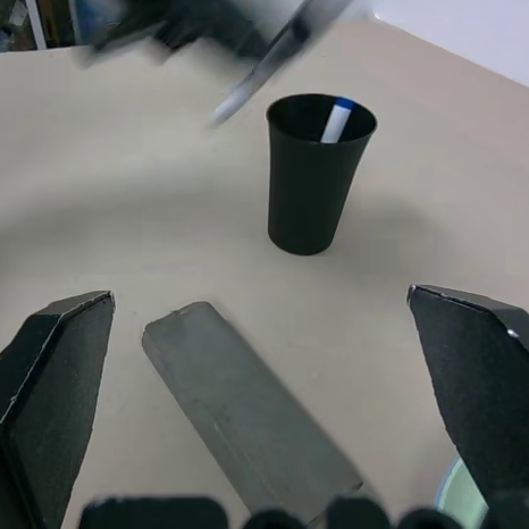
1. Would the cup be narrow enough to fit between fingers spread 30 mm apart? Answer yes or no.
no
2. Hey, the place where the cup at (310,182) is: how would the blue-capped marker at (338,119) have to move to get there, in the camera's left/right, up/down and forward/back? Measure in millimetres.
21 mm left, 46 mm down, 1 mm forward
